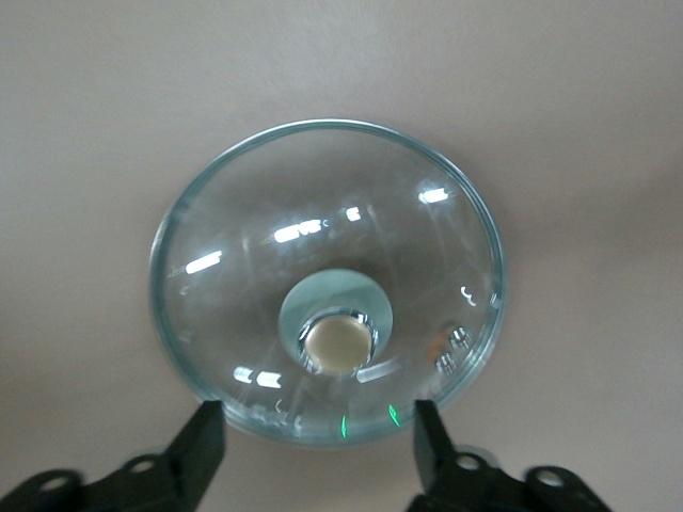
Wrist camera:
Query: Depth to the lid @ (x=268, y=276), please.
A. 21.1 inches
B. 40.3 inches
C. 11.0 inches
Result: C
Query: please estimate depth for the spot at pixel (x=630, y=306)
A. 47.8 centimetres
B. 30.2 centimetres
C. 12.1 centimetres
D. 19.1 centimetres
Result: B
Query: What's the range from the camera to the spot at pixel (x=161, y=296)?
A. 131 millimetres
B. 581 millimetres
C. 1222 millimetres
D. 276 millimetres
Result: D
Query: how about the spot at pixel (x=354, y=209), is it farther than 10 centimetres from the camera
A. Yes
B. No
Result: A
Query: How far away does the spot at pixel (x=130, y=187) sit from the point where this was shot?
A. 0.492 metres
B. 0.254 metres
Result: B
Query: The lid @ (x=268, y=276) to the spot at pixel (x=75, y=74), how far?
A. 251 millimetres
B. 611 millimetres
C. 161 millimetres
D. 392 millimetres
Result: C
